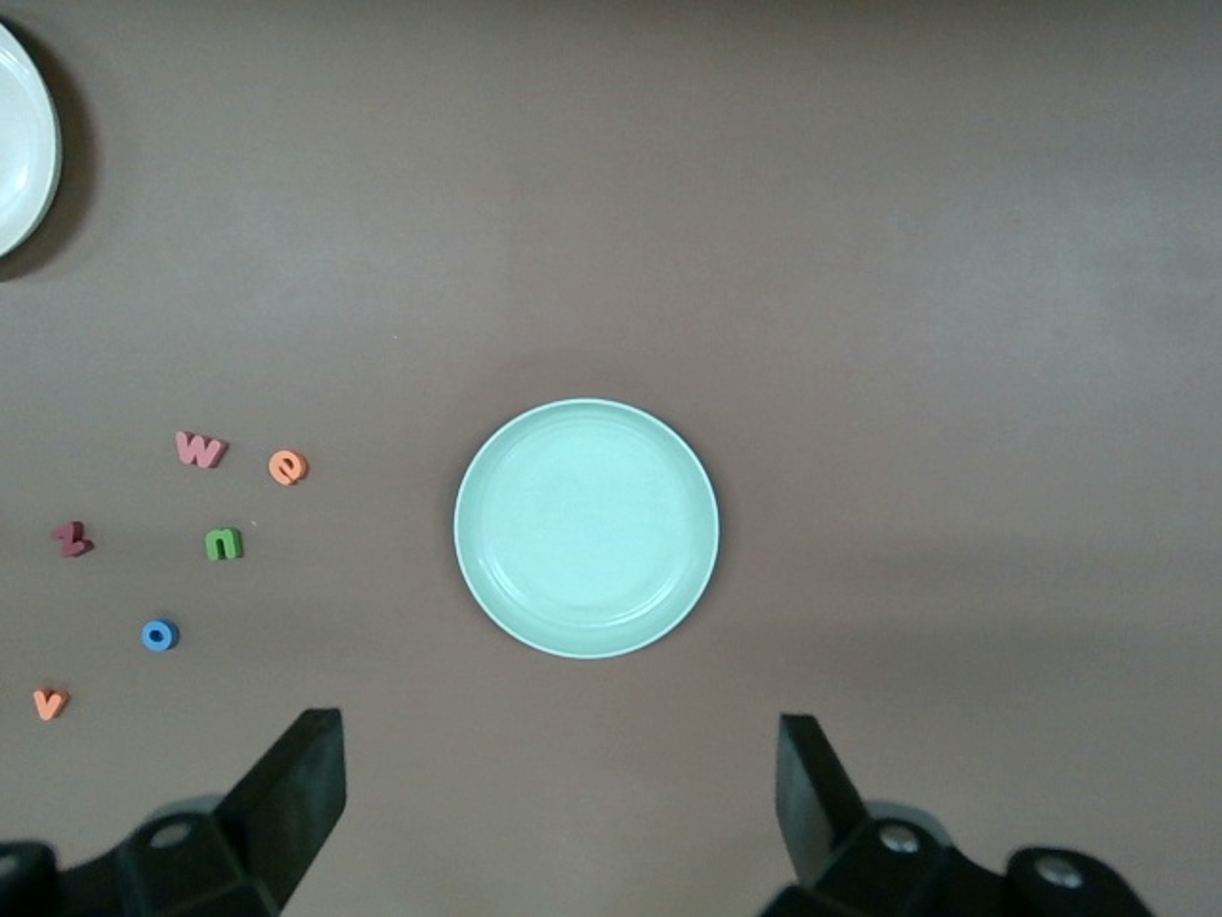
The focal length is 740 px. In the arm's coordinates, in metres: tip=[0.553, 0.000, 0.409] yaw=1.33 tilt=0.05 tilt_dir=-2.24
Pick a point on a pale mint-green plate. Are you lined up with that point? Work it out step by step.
Pale mint-green plate: pixel (587, 505)
Where the gripper would land: (619, 488)
Offset right in the picture ≈ -0.026 m
Offset up in the picture ≈ -0.013 m
Picture right, in the arm's axes = (cos(yaw), sin(yaw)) = (cos(1.33), sin(1.33)) = (0.238, 0.971)
Picture up, in the arm's axes = (-sin(yaw), cos(yaw)) = (-0.971, 0.238)
Move = offset right * picture right + offset up * picture up = -0.026 * (0.238, 0.971) + (-0.013) * (-0.971, 0.238) = (0.006, -0.028) m
New position = tip + move = (0.553, 0.000) + (0.006, -0.028) = (0.559, -0.028) m
Distance to move = sqrt(0.006^2 + (-0.028)^2) = 0.029 m
Lined up (within 0.02 m)? 0.029 >= 0.02, so no
